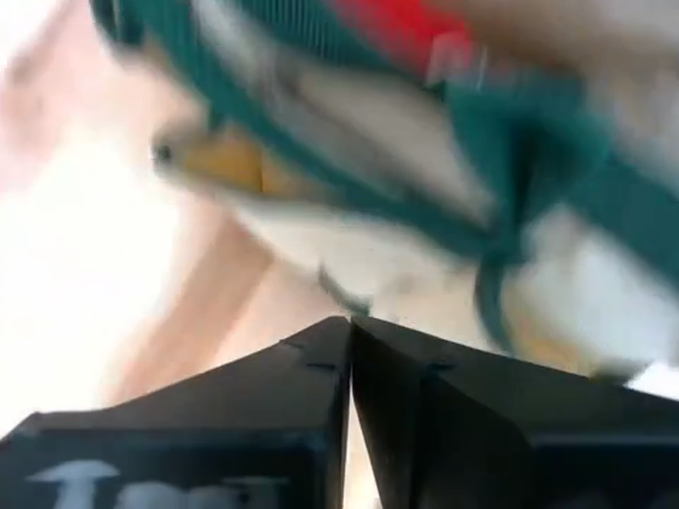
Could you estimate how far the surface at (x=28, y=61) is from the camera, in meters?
0.176

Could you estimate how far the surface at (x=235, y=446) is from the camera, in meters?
0.037

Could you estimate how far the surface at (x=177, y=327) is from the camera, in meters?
0.188

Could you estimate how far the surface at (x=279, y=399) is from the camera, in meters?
0.050

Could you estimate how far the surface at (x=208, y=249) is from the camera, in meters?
0.194

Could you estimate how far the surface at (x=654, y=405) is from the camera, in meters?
0.052

